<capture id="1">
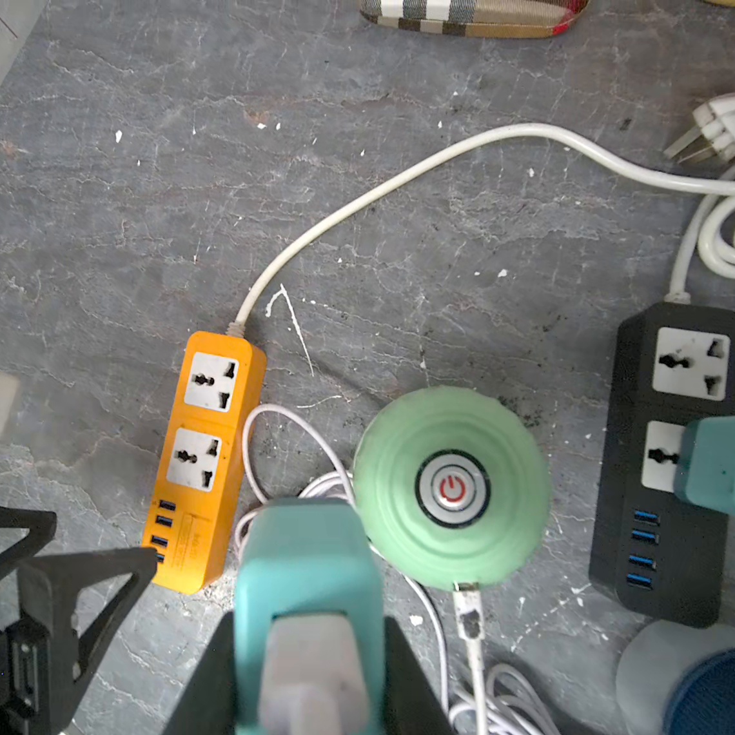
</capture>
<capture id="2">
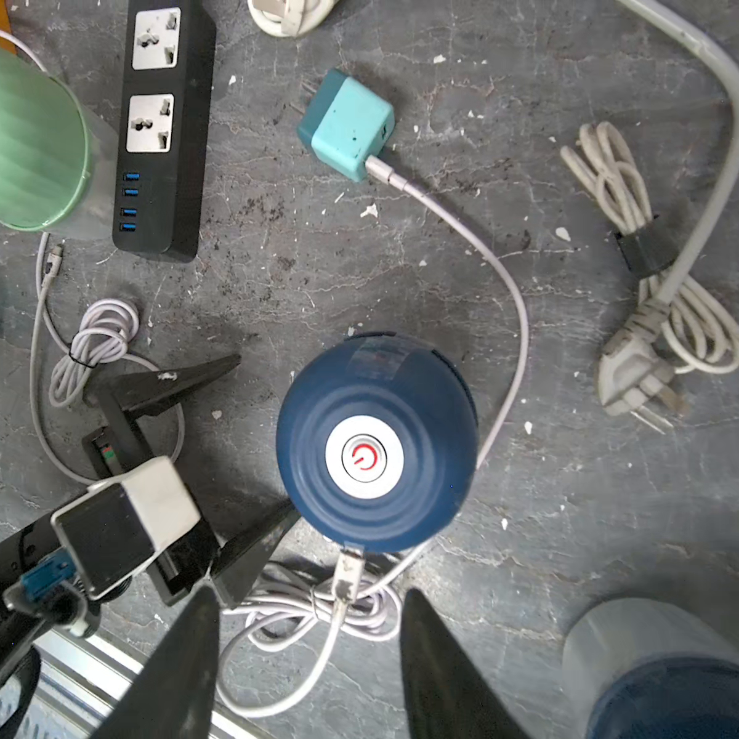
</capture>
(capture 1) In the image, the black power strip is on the right.
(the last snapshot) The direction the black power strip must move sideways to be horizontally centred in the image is right.
